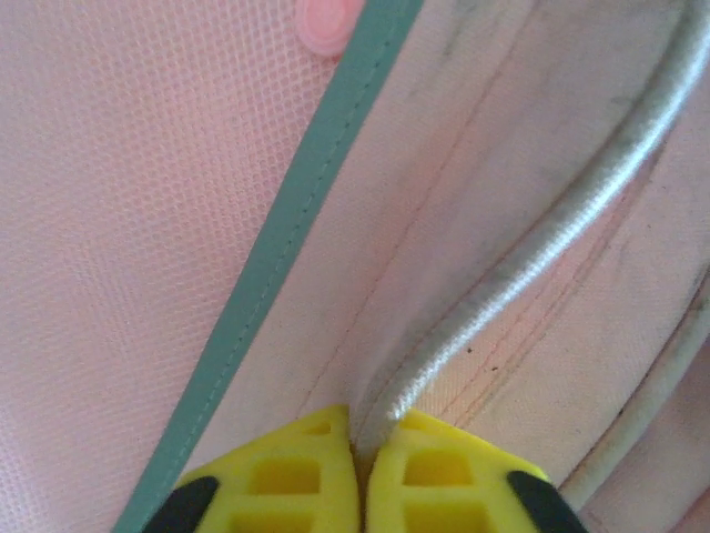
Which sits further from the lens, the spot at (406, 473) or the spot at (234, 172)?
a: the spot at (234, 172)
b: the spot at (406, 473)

a

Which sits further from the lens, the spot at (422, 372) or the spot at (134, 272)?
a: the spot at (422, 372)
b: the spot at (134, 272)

b

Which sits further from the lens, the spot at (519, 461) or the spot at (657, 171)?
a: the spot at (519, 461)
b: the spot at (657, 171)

b

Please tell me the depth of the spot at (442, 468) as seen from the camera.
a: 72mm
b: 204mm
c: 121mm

a

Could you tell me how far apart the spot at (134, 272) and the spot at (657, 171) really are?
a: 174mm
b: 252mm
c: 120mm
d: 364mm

c

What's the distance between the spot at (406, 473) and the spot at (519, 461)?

18mm

